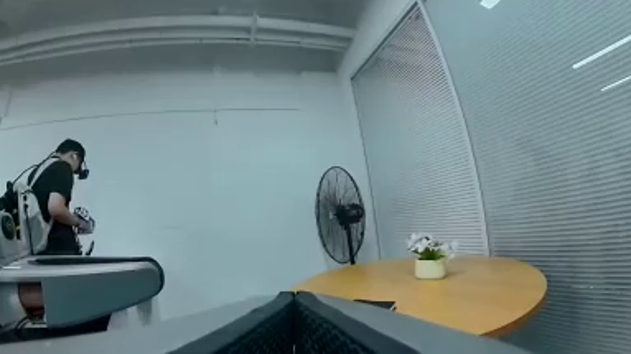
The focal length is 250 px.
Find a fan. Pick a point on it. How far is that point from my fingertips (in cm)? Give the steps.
Where the fingertips would meet: pixel (278, 286), depth ≈ 10.7 cm
Fan: pixel (340, 206), depth ≈ 199.1 cm
Ahead = object depth − fingertip depth = 199.1 − 10.7 = 188.4 cm
Right of the fingertips ≈ 38.2 cm
Down from the fingertips ≈ 24.8 cm
Distance = √(ahead² + right² + down²) = √(188.4² + 38.2² + 24.8²) = 193.8 cm
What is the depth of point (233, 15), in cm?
204.4
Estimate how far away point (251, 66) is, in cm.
254.1
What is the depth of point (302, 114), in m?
2.522
